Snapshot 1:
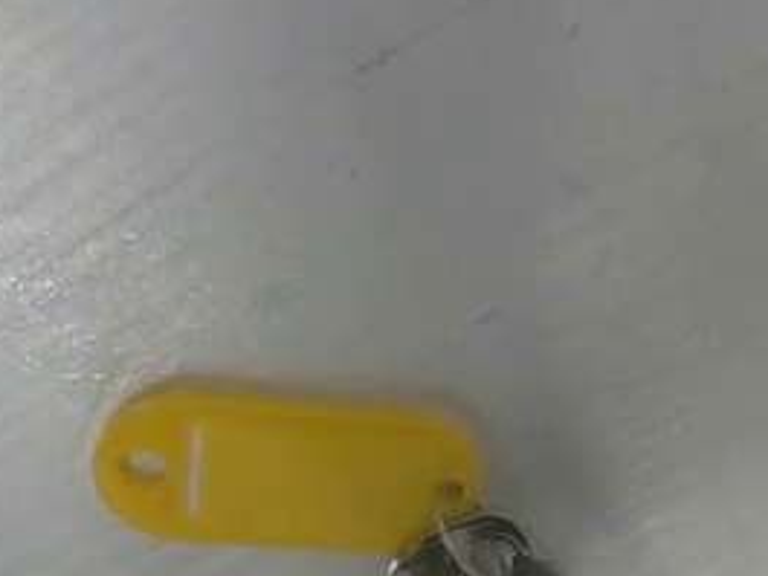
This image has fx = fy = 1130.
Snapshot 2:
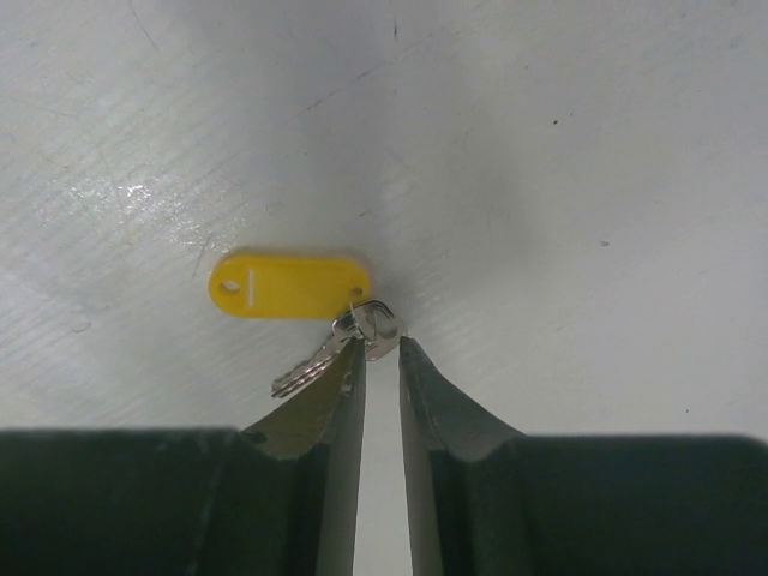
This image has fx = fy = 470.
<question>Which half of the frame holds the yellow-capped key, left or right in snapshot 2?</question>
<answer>left</answer>
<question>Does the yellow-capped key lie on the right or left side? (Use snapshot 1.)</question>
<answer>left</answer>
